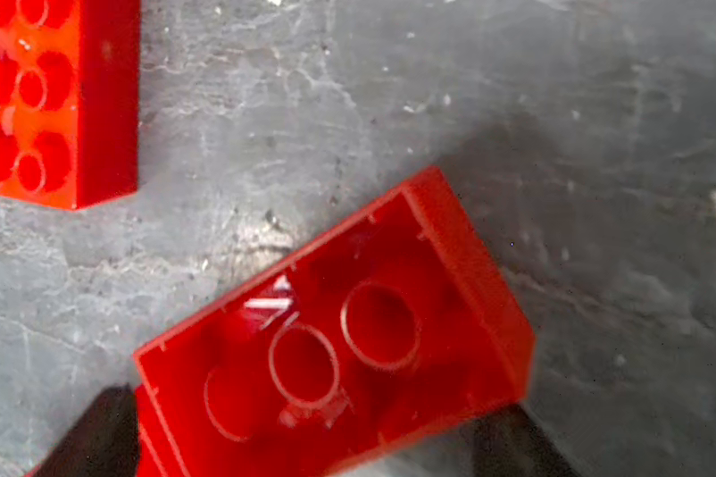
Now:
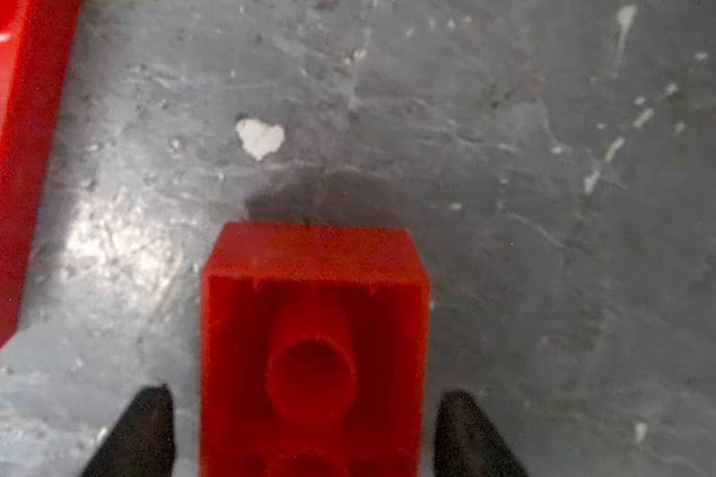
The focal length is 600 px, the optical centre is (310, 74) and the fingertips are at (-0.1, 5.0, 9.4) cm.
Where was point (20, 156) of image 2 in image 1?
[103, 28]
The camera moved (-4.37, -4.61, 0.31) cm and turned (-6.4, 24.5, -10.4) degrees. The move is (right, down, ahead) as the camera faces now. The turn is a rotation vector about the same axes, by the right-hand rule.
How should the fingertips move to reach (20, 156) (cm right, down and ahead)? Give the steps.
Same point in image 1: (103, 28)
Lens distortion: small
Without the rotation = (103, 28) rotated by (6.4, -24.5, 10.4) degrees = (-243, -143)
Parallax in y = -143 - 156 = -299 px
Pixels from centre = -143 - 74 = -217 px
Depth = (focal length × move down - pixels from centre × move ahead) / parallax = (600 × (-4.61) - (-217) × 0.31) / (-299) = (-2766 - (-67.27)) / (-299) = -2698.73 / (-299) = 9.0 cm
Right of the camera = (x - centre x) × depth / focal length = (20 - 310) × 9.0 / 600 = -4.3 cm
Down from the camera = (y - centre y) × depth / focal length = (156 - 74) × 9.0 / 600 = 1.2 cm
From the fingertips = (right, down, depth) - fingertips = (-4.3, 1.2, 9.0) - (-0.1, 5.0, 9.4) = (-4.2, -3.8, -0.4) cm
Between the fingers? no
